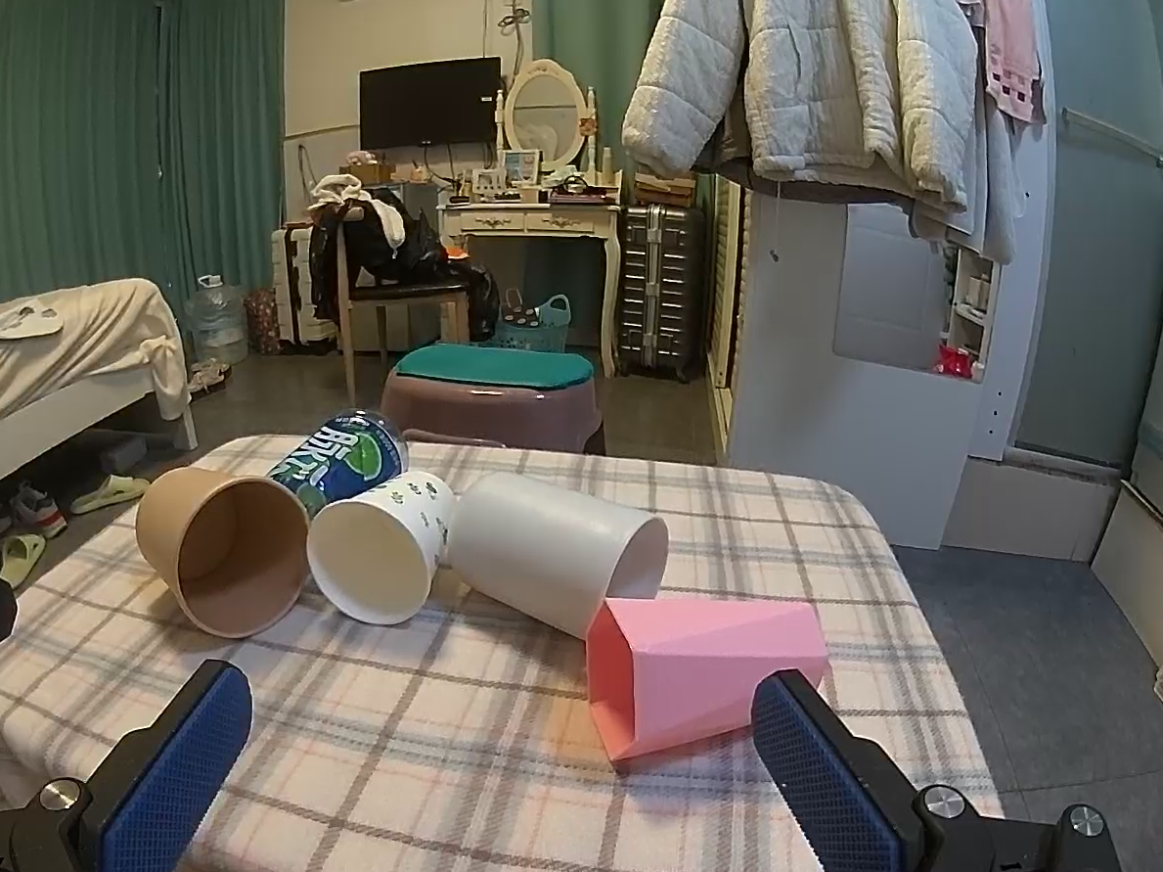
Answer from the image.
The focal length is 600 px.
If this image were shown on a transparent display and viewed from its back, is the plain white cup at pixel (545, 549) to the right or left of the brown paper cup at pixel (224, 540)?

left

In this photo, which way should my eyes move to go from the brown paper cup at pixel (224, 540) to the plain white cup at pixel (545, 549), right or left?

right

